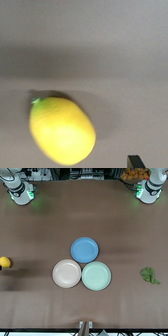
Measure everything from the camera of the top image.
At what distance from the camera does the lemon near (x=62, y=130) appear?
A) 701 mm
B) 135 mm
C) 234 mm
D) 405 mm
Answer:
C) 234 mm
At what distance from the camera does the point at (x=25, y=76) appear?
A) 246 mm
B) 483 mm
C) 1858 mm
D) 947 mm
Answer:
A) 246 mm
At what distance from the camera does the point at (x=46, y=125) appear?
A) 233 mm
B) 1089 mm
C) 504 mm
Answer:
A) 233 mm
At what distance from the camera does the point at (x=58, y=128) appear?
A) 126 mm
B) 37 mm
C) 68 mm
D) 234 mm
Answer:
D) 234 mm
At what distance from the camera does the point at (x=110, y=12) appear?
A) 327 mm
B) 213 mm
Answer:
B) 213 mm
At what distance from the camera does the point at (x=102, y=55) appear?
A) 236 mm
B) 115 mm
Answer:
A) 236 mm
